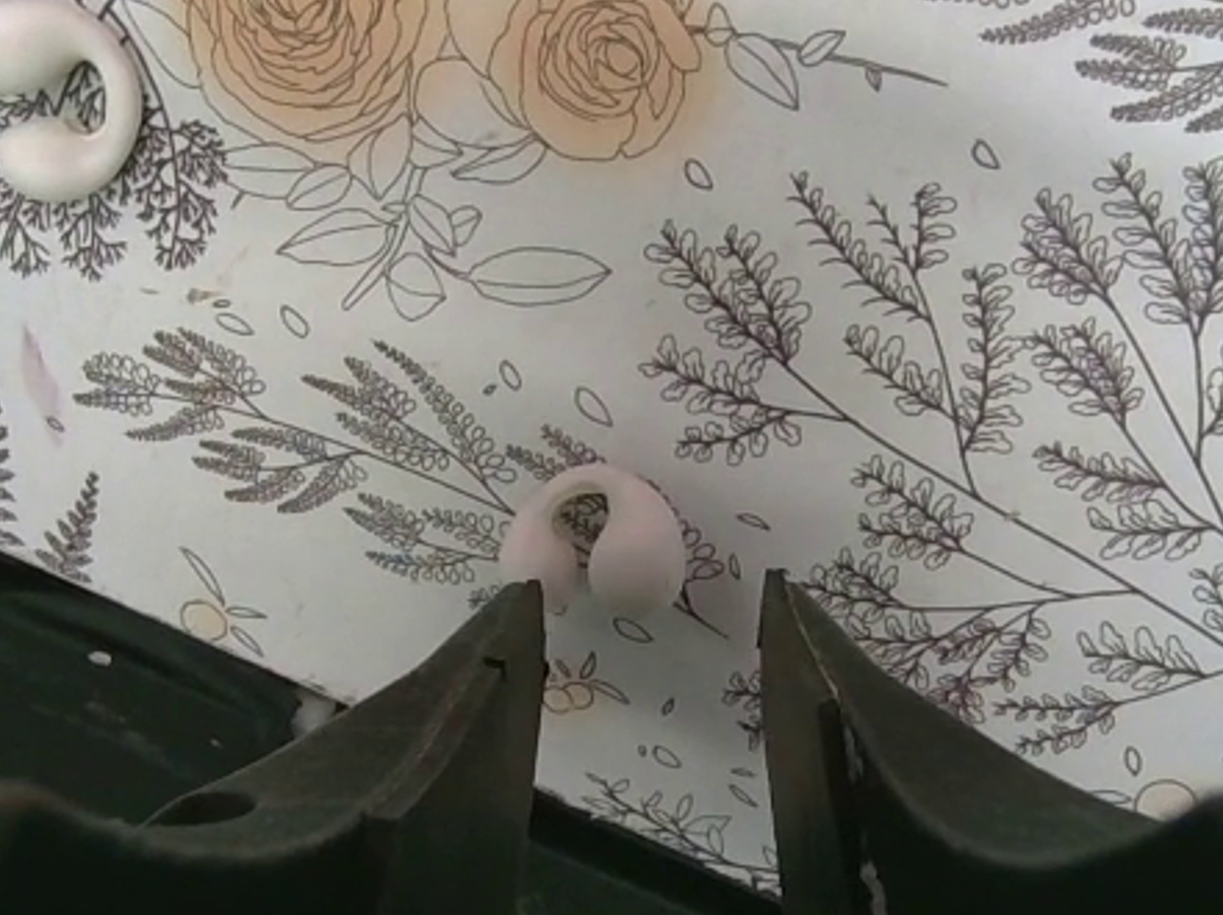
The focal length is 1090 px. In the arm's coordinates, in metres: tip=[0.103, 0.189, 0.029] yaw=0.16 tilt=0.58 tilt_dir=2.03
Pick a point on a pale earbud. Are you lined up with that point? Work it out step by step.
Pale earbud: at (9, 42)
Going straight down, the gripper lands at: (676, 556)
Offset right in the image ~ -0.089 m
Offset up in the image ~ 0.074 m
Image right, in the arm's axes = (cos(yaw), sin(yaw)) = (cos(0.16), sin(0.16)) = (0.987, 0.159)
Image up, in the arm's axes = (-sin(yaw), cos(yaw)) = (-0.159, 0.987)
Move = offset right * image right + offset up * image up = -0.089 * (0.987, 0.159) + 0.074 * (-0.159, 0.987) = (-0.100, 0.059) m
Target = tip + move = (0.103, 0.189) + (-0.100, 0.059) = (0.003, 0.248) m
Length of the move = sqrt((-0.100)**2 + 0.059**2) = 0.116 m
Lined up (within 0.02 m)? 0.116 >= 0.02, so no
